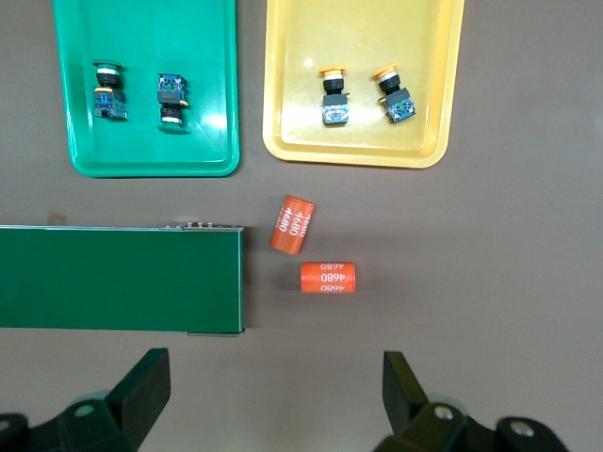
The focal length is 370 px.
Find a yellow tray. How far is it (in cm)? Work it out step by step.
Location: (358, 152)
Opposite edges: (265, 78), (454, 84)
Apparent size = √((454 - 265)² + (84 - 78)²) = 189 px
True size ≈ 26.9 cm
Distance from the camera = focal length · true size / apparent size = 370 · 26.9 / 189 = 52.7 cm
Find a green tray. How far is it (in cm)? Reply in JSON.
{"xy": [142, 160], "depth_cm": 55.8}
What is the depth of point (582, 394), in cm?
60.2
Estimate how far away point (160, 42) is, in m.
0.530
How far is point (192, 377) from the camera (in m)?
0.613
